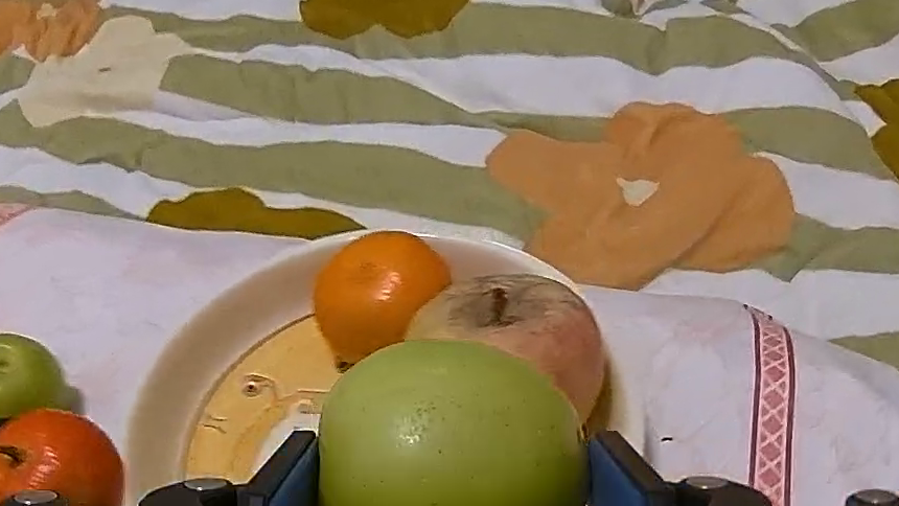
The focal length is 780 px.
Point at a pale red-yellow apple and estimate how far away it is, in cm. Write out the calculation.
Position in the image: (533, 316)
Edges: (442, 290), (607, 372)
Span in pixels = sqrt((607 - 442)**2 + (372 - 290)**2) = 184 px
True span ~ 6.6 cm
Distance = focal length * true span / span in pixels = 780 * 6.6 / 184 = 28.0 cm
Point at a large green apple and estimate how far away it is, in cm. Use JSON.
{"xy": [450, 473], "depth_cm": 12.1}
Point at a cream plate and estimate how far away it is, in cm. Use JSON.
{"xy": [188, 352], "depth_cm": 32.2}
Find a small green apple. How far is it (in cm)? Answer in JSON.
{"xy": [7, 375], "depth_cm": 29.8}
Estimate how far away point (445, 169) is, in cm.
71.5
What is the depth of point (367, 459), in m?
0.124
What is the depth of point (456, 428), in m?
0.124
